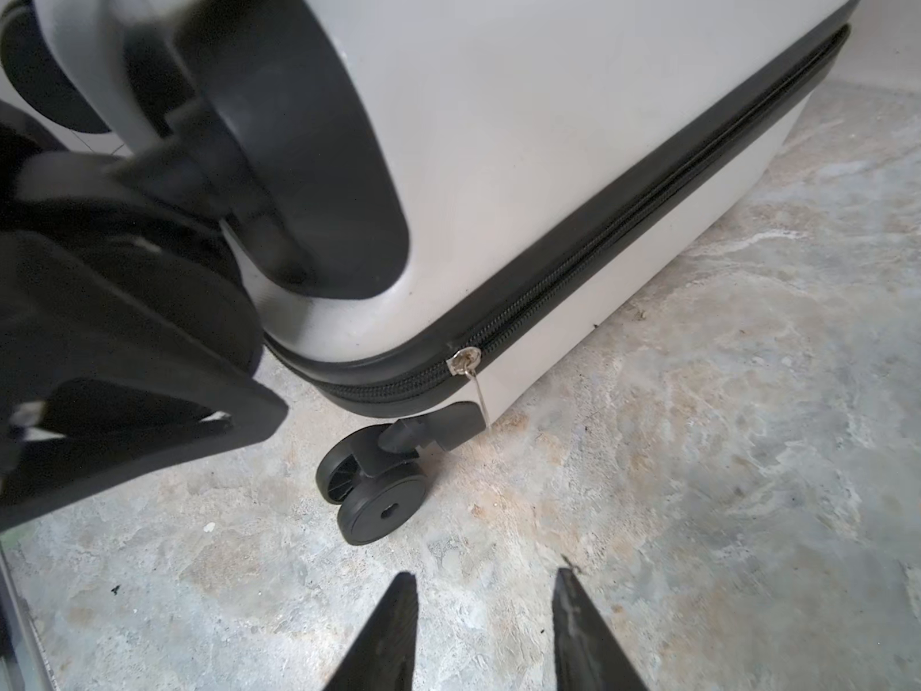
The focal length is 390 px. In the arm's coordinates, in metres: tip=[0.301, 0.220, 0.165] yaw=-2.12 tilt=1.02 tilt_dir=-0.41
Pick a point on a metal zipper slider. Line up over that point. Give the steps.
Metal zipper slider: pixel (462, 363)
Going straight down, the gripper lands at: (528, 609)
Offset right in the picture ≈ -0.007 m
Offset up in the picture ≈ 0.075 m
Picture right, in the arm's axes = (cos(yaw), sin(yaw)) = (cos(-2.12), sin(-2.12)) = (-0.522, -0.853)
Picture up, in the arm's axes = (-sin(yaw), cos(yaw)) = (0.853, -0.522)
Move = offset right × picture right + offset up × picture up = -0.007 × (-0.522, -0.853) + 0.075 × (0.853, -0.522) = (0.068, -0.033) m
New position = tip + move = (0.301, 0.220) + (0.068, -0.033) = (0.369, 0.187) m
Distance to move = √(0.068² + (-0.033)²) = 0.076 m
Lined up before moving (within 0.02 m)? 0.076 ≥ 0.02, so no
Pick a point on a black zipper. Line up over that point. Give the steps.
Black zipper: pixel (493, 334)
Going straight down, the gripper lands at: (528, 609)
Offset right in the picture ≈ 0.005 m (measured in the arm's xy plane; from this camera angle, the point appears left of the landing spot)
Offset up in the picture ≈ 0.088 m
Picture right, in the arm's axes = (cos(yaw), sin(yaw)) = (cos(-2.12), sin(-2.12)) = (-0.522, -0.853)
Picture up, in the arm's axes = (-sin(yaw), cos(yaw)) = (0.853, -0.522)
Move = offset right × picture right + offset up × picture up = 0.005 × (-0.522, -0.853) + 0.088 × (0.853, -0.522) = (0.072, -0.050) m
New position = tip + move = (0.301, 0.220) + (0.072, -0.050) = (0.373, 0.170) m
Distance to move = √(0.072² + (-0.050)²) = 0.088 m
Lined up before moving (within 0.02 m)? 0.088 ≥ 0.02, so no
